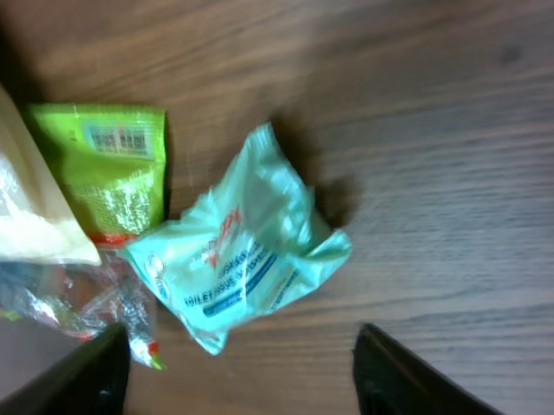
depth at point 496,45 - 0.132 metres
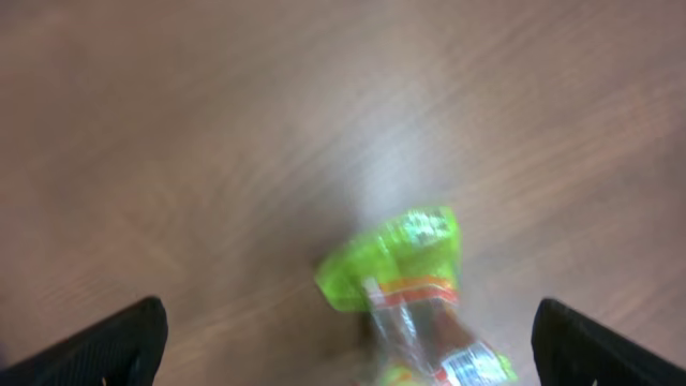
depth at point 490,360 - 0.237 metres
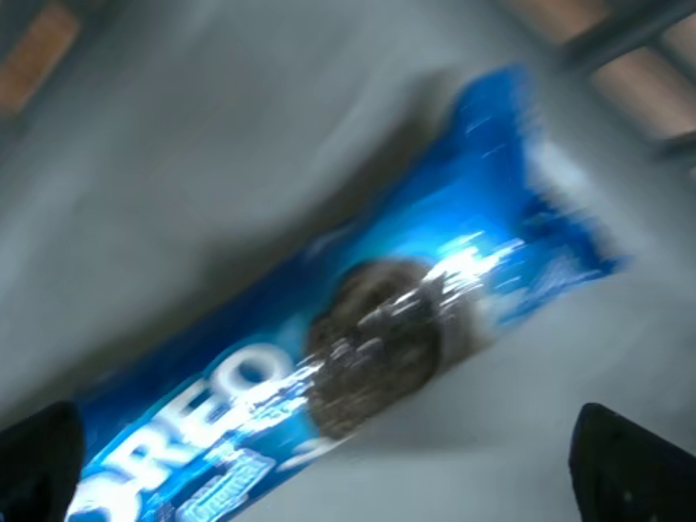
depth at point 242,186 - 0.152 metres
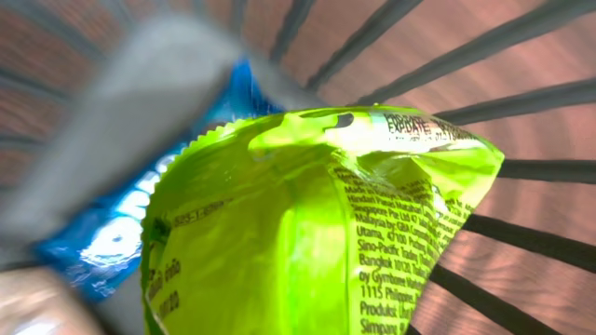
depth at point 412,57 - 0.292 metres
